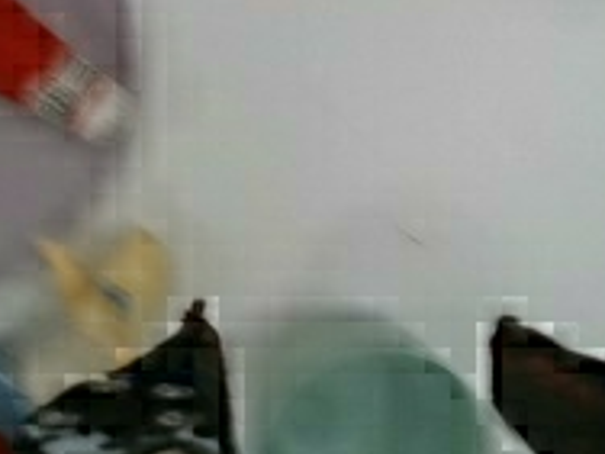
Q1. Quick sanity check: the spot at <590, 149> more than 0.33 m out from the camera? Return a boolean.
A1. true

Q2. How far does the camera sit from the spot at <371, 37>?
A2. around 0.534 m

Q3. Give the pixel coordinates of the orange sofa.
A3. not visible

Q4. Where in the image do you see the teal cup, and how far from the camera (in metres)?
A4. <365, 426>, 0.529 m

